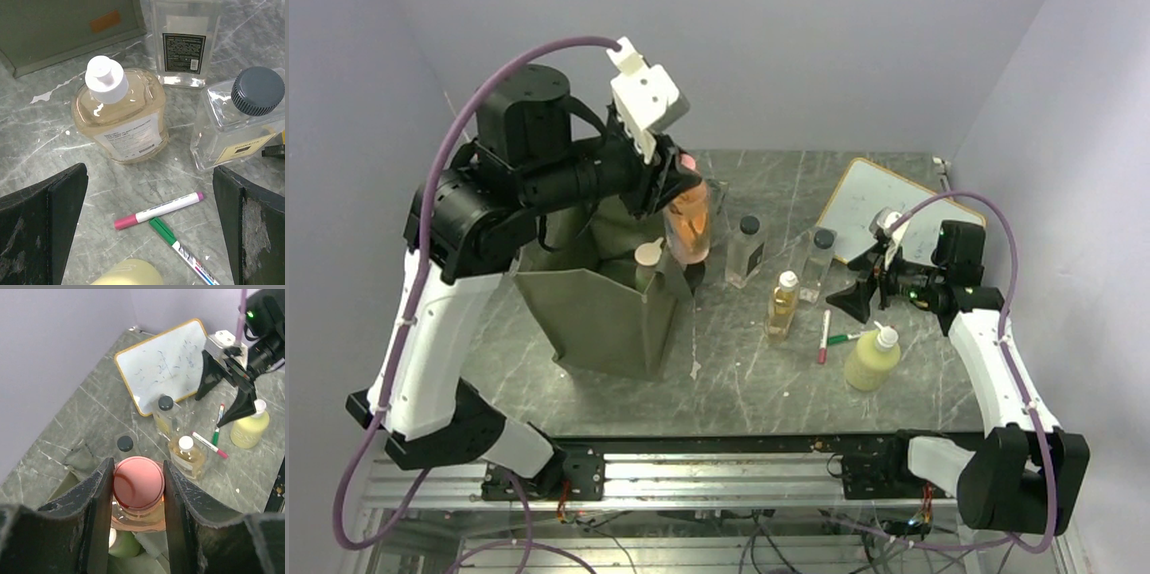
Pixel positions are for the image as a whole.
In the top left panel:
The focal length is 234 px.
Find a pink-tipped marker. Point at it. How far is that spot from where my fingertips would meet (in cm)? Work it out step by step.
Where the fingertips would meet: at (154, 167), depth ≈ 14.9 cm
Pink-tipped marker: at (157, 211), depth ≈ 30.6 cm
Ahead = object depth - fingertip depth = 30.6 - 14.9 = 15.7 cm
Right of the fingertips ≈ 0.1 cm
Down from the fingertips ≈ 7.5 cm
Total distance = sqrt(ahead^2 + right^2 + down^2) = sqrt(15.7^2 + 0.1^2 + 7.5^2) = 17.4 cm
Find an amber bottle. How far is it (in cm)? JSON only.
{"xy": [122, 119], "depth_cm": 20.4}
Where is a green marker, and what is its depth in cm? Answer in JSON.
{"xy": [169, 234], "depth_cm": 29.4}
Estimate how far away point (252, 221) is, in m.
0.09
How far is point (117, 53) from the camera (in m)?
0.40
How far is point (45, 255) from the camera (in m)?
0.09
